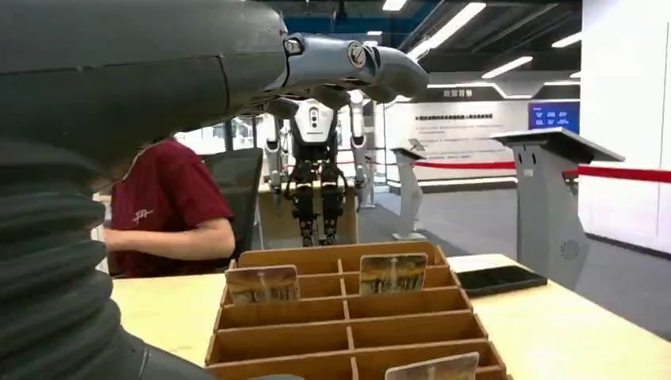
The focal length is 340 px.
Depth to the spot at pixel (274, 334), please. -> Maybe 24.4 cm.
